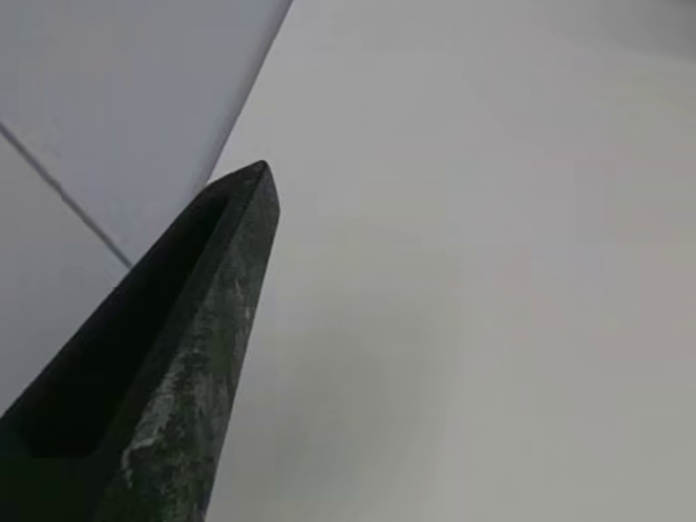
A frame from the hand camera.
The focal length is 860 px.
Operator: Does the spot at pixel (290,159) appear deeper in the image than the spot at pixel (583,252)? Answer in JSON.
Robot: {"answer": true}
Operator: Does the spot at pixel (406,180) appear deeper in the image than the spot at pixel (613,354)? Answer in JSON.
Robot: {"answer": true}
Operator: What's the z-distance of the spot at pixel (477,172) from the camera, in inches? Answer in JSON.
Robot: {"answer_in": 17.4}
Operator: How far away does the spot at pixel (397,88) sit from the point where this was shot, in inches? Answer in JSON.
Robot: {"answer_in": 18.8}
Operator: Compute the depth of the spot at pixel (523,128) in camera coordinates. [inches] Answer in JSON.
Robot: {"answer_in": 17.7}
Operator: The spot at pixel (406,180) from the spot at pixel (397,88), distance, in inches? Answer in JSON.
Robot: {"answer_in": 2.4}
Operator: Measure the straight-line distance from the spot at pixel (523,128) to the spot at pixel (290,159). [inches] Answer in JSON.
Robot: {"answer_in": 4.9}
